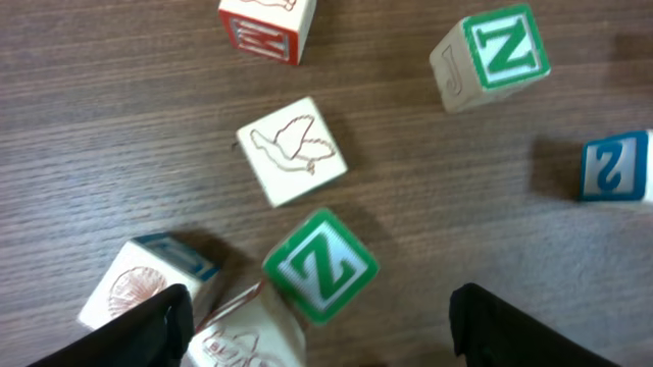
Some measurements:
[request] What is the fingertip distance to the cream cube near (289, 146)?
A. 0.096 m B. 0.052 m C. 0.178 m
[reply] B.
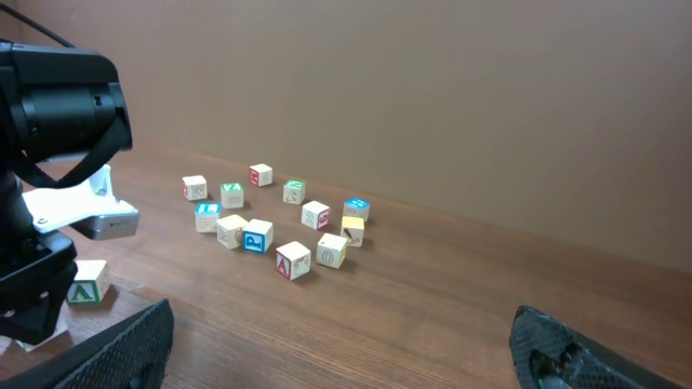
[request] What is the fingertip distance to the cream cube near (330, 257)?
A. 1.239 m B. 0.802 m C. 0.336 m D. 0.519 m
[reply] C.
